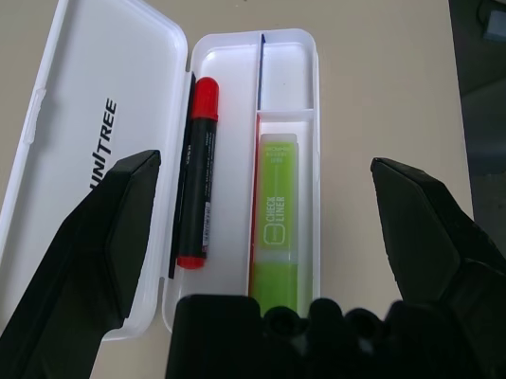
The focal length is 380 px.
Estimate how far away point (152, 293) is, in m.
0.21
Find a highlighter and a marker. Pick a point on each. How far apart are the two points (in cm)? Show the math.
Highlighter: at (277, 219), depth ≈ 21.5 cm
Marker: at (198, 176), depth ≈ 23.0 cm
Offset in the image plane ≈ 5.2 cm
Depth offset = 23.0 − 21.5 = 1.5 cm
Straight-line distance = √(offset in the image plane² + depth offset²) = √(5.2² + 1.5²) = 5.4 cm
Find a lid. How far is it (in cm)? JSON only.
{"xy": [61, 114], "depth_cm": 19.2}
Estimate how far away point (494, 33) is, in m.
1.11
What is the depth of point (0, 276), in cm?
15.7
